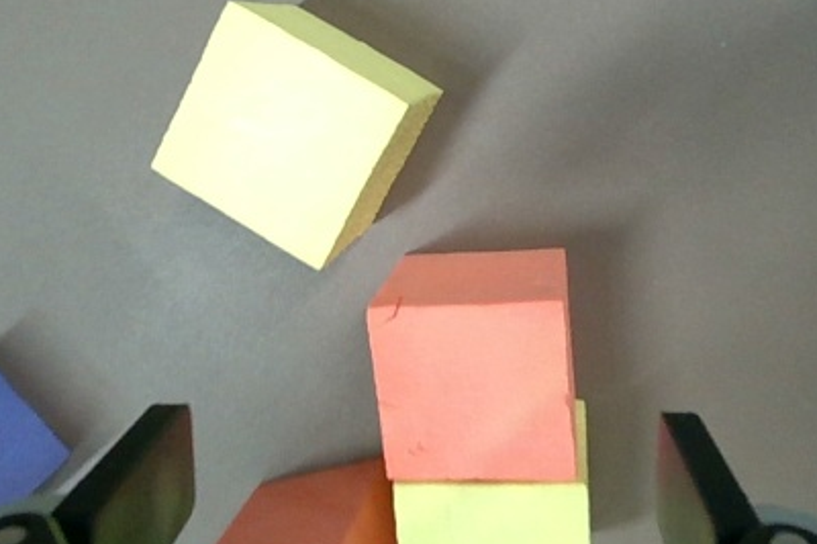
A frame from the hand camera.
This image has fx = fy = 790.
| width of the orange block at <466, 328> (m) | 0.063 |
